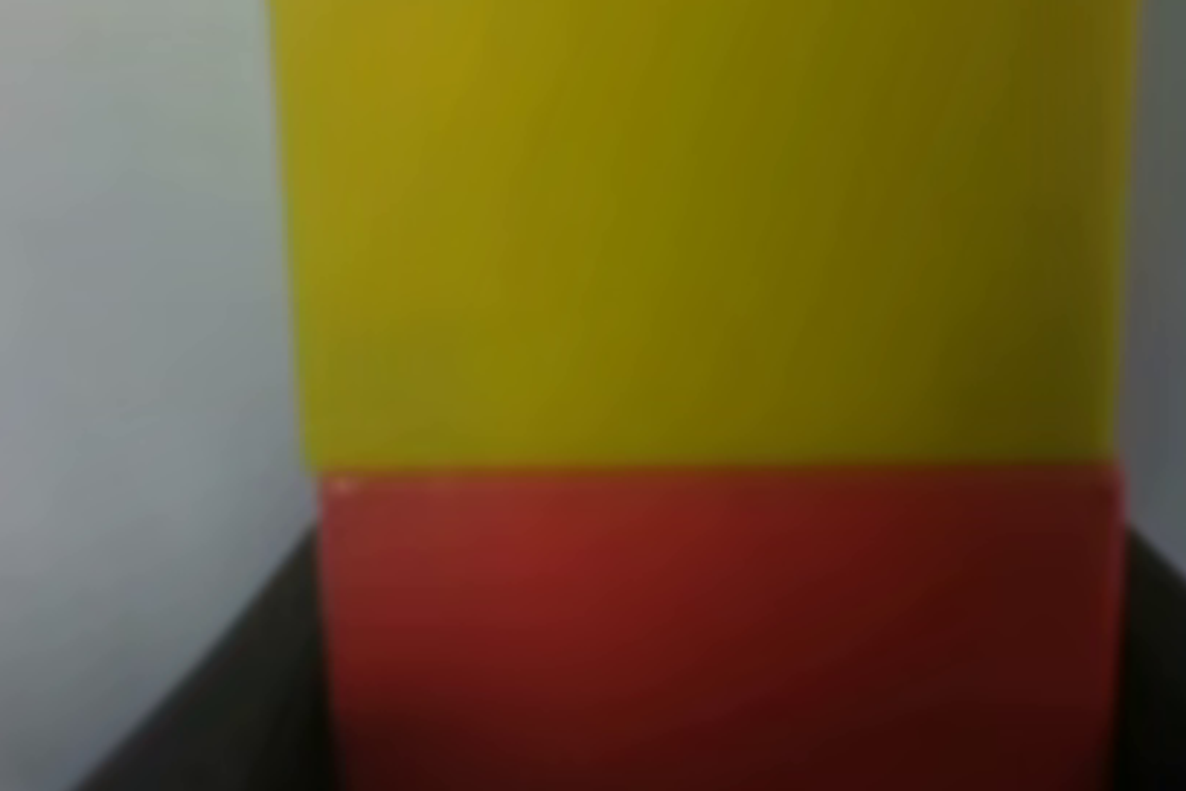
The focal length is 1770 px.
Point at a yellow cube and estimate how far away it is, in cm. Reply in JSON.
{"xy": [699, 30], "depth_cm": 9.6}
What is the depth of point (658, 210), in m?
0.099
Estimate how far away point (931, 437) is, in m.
0.103
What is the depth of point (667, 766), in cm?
10.8
